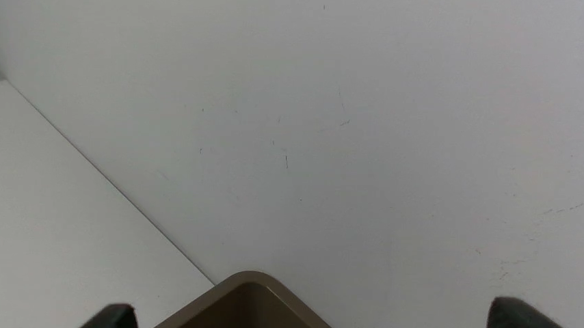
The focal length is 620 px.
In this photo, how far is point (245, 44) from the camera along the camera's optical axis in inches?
20.04

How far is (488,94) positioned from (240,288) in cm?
32.7

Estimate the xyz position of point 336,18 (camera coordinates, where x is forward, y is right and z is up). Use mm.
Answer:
(435, 31, 101)

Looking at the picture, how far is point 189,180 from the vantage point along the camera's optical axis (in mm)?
658

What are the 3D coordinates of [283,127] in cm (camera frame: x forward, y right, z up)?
(51.9, -0.7, 3.1)

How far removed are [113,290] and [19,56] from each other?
358mm

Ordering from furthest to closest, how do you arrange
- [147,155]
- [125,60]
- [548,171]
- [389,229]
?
[147,155], [125,60], [389,229], [548,171]

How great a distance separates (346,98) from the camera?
45.8 centimetres

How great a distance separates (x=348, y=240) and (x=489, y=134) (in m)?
0.17

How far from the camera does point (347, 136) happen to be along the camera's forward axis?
1.549 feet

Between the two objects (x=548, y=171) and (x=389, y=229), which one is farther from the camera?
(x=389, y=229)

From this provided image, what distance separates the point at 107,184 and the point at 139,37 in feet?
0.80

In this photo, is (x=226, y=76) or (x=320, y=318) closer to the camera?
(x=226, y=76)

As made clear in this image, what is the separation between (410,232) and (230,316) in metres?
0.23

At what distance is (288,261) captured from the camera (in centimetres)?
59.1

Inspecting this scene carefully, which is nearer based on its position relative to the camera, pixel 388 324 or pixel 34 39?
pixel 388 324

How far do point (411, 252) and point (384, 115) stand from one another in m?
0.11

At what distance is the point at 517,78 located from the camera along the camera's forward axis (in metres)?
0.36

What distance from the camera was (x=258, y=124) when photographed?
21.23 inches

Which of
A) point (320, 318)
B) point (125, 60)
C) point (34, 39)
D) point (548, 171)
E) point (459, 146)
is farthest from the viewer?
point (34, 39)

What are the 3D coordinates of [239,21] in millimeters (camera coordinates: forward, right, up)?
(504, -43, 115)

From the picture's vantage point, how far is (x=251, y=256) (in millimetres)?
635

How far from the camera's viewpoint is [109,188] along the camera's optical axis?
30.60 inches
